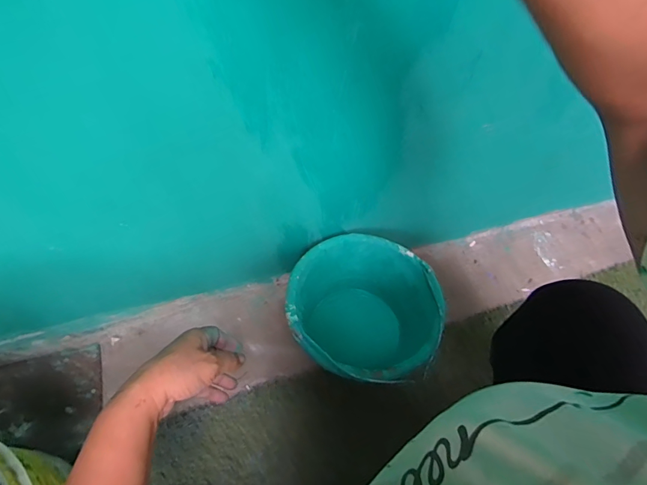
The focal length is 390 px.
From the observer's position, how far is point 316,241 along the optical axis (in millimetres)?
710

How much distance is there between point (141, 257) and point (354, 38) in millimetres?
481

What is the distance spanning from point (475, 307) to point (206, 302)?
54.0cm

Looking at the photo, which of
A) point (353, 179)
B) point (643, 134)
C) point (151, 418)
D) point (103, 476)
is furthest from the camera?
point (353, 179)

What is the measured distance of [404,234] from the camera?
76.7cm

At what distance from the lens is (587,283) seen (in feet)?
1.524

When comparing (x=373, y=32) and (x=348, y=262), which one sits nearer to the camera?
(x=373, y=32)

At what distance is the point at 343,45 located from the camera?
41.1 cm

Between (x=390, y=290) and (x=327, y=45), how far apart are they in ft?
1.487

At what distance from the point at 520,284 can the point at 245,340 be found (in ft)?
1.935

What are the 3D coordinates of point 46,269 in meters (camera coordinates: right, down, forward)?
(-0.419, 0.041, 0.598)

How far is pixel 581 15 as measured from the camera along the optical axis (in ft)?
0.660

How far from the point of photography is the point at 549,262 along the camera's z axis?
2.877 feet

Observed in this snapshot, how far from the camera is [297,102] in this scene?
0.451 meters

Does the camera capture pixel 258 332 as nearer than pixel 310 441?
No

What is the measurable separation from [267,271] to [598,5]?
24.85 inches

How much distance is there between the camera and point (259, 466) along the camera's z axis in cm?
62.5

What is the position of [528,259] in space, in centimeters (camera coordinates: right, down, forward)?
(45.8, 3.8, 88.1)

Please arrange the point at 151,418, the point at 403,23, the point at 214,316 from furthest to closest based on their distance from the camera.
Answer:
1. the point at 214,316
2. the point at 403,23
3. the point at 151,418

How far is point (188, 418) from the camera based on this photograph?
2.131ft

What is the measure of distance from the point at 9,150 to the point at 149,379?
1.113ft

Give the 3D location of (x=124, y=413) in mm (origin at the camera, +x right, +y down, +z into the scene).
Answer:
(-162, 139, 321)

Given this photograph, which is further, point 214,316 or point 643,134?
point 214,316
